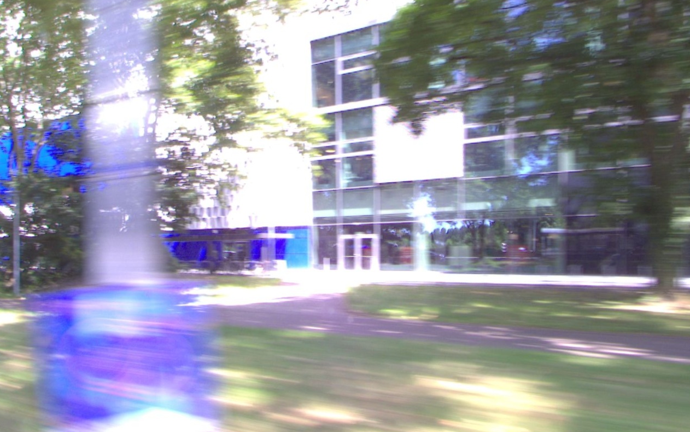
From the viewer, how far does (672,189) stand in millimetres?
16380

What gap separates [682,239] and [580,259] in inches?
452

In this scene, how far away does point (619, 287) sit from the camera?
71.7 ft

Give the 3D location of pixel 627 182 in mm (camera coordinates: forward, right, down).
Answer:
(17313, 8701, -949)

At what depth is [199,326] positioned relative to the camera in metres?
2.52

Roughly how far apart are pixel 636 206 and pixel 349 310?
369 inches

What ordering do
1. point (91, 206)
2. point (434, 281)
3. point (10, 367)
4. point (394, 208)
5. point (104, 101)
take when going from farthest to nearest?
1. point (394, 208)
2. point (434, 281)
3. point (91, 206)
4. point (10, 367)
5. point (104, 101)

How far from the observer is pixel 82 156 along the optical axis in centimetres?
2323

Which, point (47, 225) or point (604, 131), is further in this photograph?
point (47, 225)

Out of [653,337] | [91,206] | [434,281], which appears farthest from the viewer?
[434,281]

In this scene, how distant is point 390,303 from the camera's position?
17070 millimetres

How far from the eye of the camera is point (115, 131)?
2607mm

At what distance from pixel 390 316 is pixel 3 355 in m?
9.99

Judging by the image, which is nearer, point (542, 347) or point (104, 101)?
point (104, 101)

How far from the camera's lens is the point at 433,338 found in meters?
10.2

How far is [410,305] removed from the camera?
17170 millimetres

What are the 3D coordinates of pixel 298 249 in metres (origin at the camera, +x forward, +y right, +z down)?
(36.58, -3.25, 2.26)

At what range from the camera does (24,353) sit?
6.81 meters

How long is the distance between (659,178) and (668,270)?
2743 millimetres

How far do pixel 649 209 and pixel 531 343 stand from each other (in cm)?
1087

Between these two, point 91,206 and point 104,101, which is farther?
point 91,206

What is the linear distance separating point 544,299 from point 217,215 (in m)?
27.1

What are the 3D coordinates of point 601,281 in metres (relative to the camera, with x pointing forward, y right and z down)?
(24.57, 11.42, 2.87)
